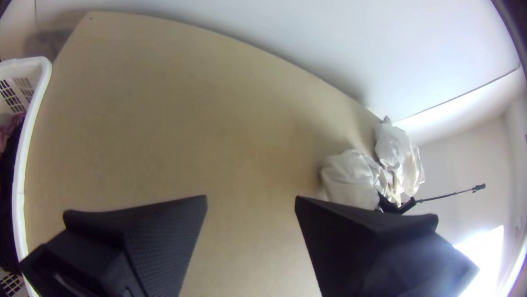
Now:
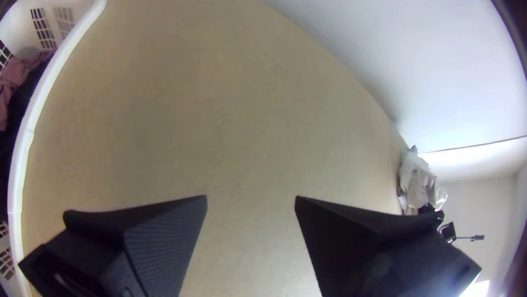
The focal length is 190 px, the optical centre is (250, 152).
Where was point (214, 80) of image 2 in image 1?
[148, 117]
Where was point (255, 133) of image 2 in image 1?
[194, 155]
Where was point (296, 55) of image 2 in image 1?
[227, 68]
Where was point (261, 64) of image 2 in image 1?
[191, 89]
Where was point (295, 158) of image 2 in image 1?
[240, 167]
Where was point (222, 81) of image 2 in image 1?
[155, 116]
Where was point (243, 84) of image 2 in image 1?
[175, 113]
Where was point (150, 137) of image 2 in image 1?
[107, 180]
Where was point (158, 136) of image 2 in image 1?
[113, 178]
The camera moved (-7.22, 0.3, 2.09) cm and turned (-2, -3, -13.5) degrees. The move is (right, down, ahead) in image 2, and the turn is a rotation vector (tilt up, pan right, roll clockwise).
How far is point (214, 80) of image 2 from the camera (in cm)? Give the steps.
Same point in image 1: (148, 117)
Lens distortion: too large to triangulate
Depth by eye ~ 23.1 cm
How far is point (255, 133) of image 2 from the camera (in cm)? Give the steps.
Same point in image 1: (194, 155)
Lens distortion: small
Without the rotation = (194, 155) rotated by (2, 3, 13.5) degrees = (206, 137)
Disparity in x = 206 - 255 = -49 px
Pixels from centre = 206 - 250 = -44 px
Depth = (focal length * move right - pixels from centre * move ahead) / disparity = (190 * (-7.22) - (-44) * 2.09) / (-49) = (-1371.8 - (-91.96)) / (-49) = -1279.84 / (-49) = 26.1 cm
